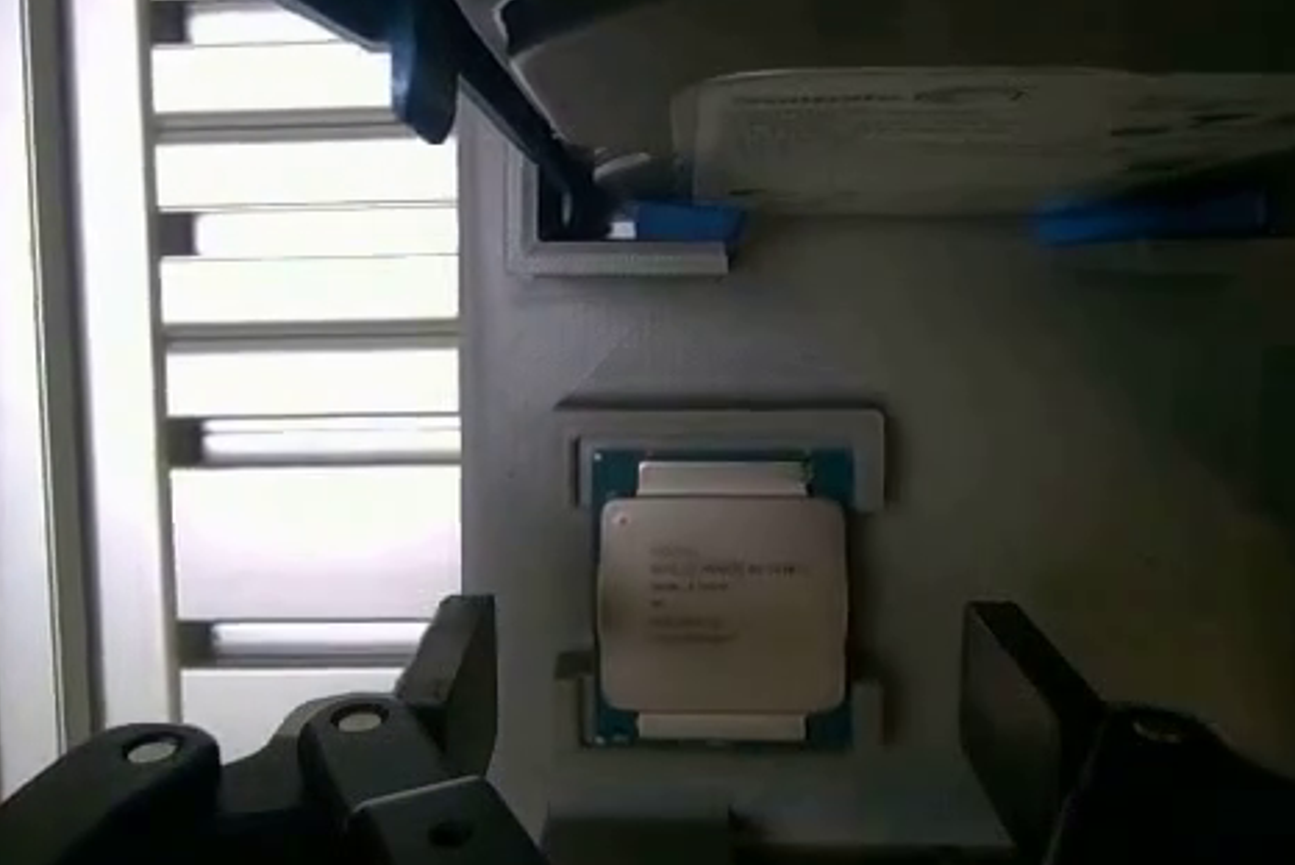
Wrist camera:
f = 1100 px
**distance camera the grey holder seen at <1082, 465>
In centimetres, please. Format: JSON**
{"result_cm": 19.5}

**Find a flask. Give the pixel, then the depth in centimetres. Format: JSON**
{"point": null, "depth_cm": null}

